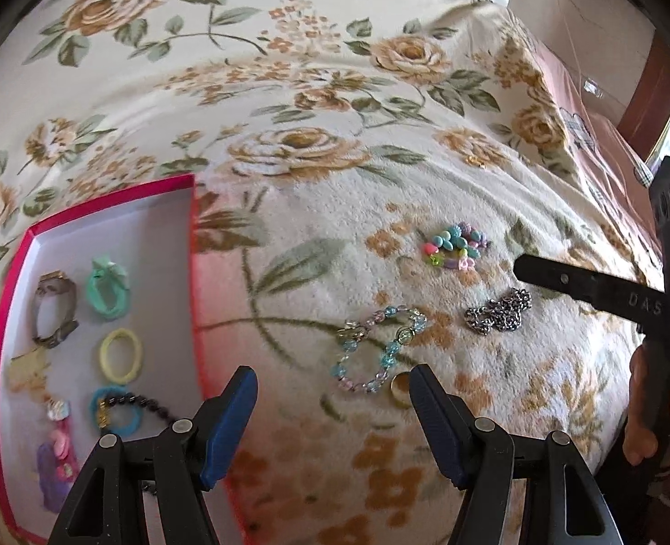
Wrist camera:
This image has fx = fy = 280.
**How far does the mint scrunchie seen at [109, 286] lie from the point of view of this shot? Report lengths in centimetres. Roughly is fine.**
16 centimetres

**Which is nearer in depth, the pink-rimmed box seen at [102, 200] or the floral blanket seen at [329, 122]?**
the pink-rimmed box

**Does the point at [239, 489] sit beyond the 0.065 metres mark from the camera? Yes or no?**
yes

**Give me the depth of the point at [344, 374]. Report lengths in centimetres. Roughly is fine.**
16 centimetres

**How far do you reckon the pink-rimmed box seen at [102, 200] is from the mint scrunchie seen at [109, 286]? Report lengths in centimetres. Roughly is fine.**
10 centimetres

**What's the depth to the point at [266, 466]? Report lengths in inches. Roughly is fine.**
5 inches

